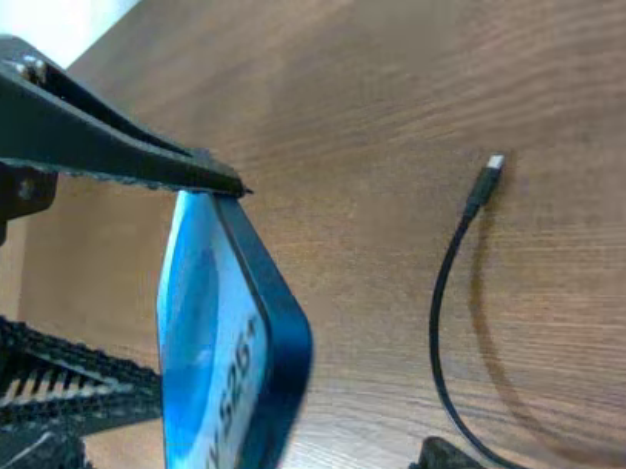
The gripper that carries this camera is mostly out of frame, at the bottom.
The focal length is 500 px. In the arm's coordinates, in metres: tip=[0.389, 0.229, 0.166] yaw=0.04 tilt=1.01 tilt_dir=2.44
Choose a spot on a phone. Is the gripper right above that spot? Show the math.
Phone: at (233, 325)
Going straight down, the gripper lands at: (252, 458)
Gap right in the picture ~ -0.001 m
Gap up in the picture ~ 0.025 m
Picture right, in the arm's axes = (cos(yaw), sin(yaw)) = (cos(0.04), sin(0.04)) = (0.999, 0.040)
Picture up, in the arm's axes = (-sin(yaw), cos(yaw)) = (-0.040, 0.999)
Move = gap right * picture right + gap up * picture up = -0.001 * (0.999, 0.040) + 0.025 * (-0.040, 0.999) = (-0.002, 0.025) m
Target = tip + move = (0.389, 0.229) + (-0.002, 0.025) = (0.387, 0.254) m
Length of the move = sqrt((-0.002)**2 + 0.025**2) = 0.025 m
Lined up (within 0.02 m)? 0.025 >= 0.02, so no
